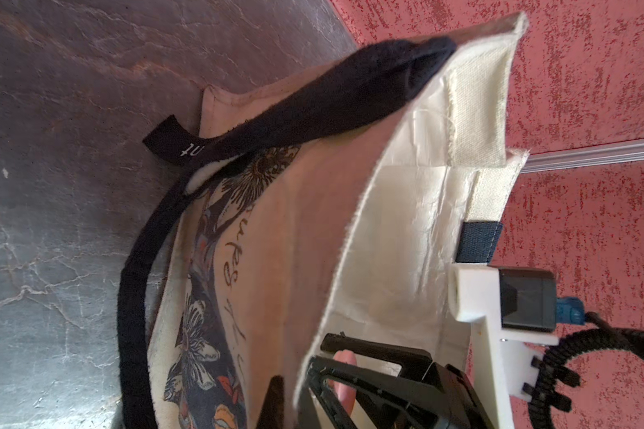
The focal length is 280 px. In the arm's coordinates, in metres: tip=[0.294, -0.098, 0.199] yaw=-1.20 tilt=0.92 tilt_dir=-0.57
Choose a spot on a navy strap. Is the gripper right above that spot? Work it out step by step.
Navy strap: pixel (134, 286)
Going straight down, the gripper lands at: (254, 370)
Error right in the image ≈ 0.010 m (as if seen from straight overhead; perspective puts the point's pixel left of the landing spot)
Error up in the image ≈ 0.011 m
Image right, in the arm's axes = (cos(yaw), sin(yaw)) = (cos(-1.20), sin(-1.20)) = (0.362, -0.932)
Image up, in the arm's axes = (-sin(yaw), cos(yaw)) = (0.932, 0.362)
Move = error right * image right + error up * image up = 0.010 * (0.362, -0.932) + 0.011 * (0.932, 0.362) = (0.014, -0.005) m
Target = tip + move = (0.294, -0.098) + (0.014, -0.005) = (0.308, -0.103) m
Distance to move = sqrt(0.014^2 + (-0.005)^2) = 0.015 m
Lined up (within 0.02 m)? 0.015 < 0.02, so yes
